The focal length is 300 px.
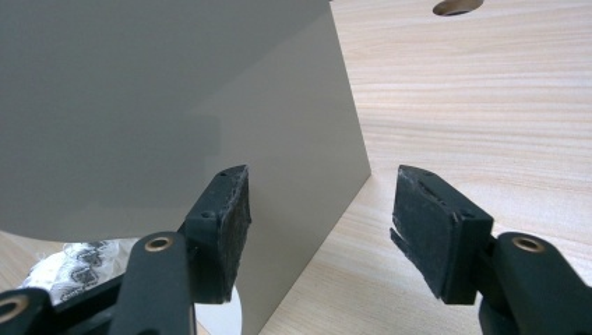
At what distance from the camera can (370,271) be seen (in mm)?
162

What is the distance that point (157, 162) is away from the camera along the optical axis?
0.088 meters

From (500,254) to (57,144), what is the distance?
0.101m

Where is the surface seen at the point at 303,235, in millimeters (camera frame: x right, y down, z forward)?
(4, 38, 168)

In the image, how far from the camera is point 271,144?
12.7 centimetres

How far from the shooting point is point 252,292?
143 mm

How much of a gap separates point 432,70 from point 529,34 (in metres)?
0.086

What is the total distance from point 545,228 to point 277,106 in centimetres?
14.3

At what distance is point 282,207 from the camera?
0.147 m

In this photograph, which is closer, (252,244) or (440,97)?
(252,244)

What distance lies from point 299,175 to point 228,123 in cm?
6.0

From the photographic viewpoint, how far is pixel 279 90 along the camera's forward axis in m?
0.123

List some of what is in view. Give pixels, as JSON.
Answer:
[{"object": "cloth", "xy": [74, 264]}]

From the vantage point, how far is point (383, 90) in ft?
0.886

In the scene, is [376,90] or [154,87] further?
[376,90]

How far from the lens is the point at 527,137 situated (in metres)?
0.188

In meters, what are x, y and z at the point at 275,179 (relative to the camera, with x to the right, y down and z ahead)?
(-0.009, 0.005, 0.137)

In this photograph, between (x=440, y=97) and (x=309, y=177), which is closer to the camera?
(x=309, y=177)
